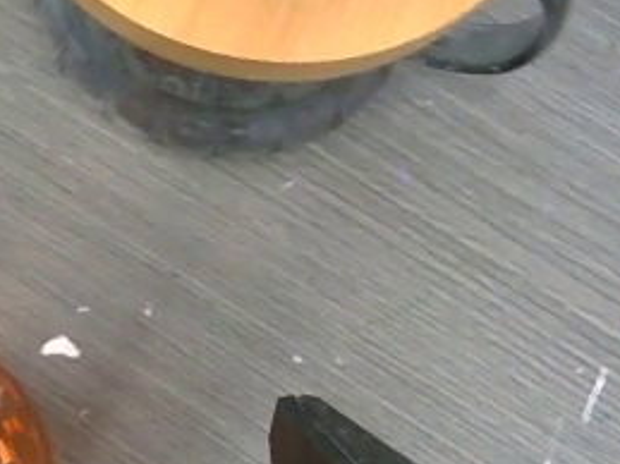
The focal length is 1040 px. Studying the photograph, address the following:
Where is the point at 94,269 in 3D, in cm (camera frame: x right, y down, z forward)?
(-6.3, 1.1, 29.5)

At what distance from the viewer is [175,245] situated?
301 mm

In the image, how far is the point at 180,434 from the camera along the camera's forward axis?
29.1cm

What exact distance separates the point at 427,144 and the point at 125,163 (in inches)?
3.52

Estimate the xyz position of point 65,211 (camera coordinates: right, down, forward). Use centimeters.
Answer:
(-7.1, -0.6, 29.6)

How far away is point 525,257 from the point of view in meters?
0.322

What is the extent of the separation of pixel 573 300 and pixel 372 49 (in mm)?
141

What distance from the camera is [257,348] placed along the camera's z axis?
300mm

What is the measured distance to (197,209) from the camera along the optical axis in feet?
0.999

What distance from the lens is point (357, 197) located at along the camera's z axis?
1.034 feet

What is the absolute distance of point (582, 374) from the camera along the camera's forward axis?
319 millimetres

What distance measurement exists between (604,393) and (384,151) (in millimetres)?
93

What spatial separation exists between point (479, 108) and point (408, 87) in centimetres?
2.2

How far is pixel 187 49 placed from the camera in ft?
0.666

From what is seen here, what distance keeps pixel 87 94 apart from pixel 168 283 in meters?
0.059

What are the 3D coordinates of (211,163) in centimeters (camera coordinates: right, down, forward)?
(-3.0, -2.0, 30.8)

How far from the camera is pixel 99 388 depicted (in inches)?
11.36
